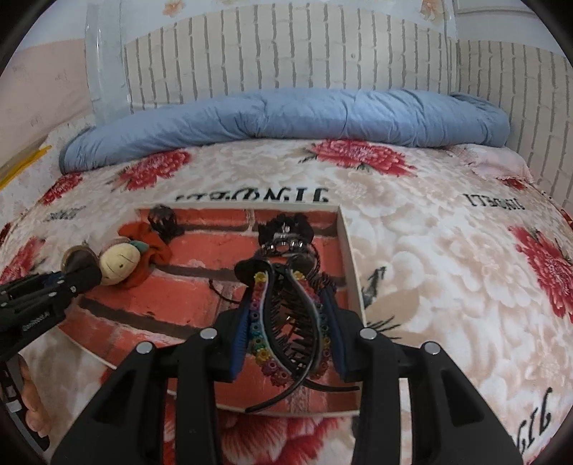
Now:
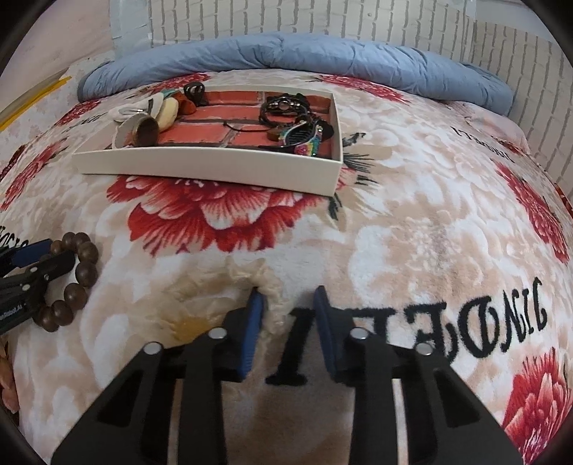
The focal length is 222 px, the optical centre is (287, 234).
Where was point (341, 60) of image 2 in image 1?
[333, 122]
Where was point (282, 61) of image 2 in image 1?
[268, 130]
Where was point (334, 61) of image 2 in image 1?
[326, 124]
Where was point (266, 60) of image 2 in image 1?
[250, 130]
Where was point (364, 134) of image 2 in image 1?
[383, 270]
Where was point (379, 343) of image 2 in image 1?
on the gripper
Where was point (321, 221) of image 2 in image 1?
[344, 445]
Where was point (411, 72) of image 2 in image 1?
[409, 124]
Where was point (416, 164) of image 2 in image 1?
[445, 310]
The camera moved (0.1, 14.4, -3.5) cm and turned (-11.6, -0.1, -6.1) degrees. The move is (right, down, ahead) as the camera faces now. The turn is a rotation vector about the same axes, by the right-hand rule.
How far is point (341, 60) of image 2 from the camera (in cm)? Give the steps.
Same point in image 1: (333, 122)
Lens distortion: too large to triangulate
Depth ≈ 53.8 cm
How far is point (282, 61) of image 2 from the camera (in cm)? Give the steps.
Same point in image 1: (268, 130)
Lens distortion: too large to triangulate
Depth ≈ 56.1 cm
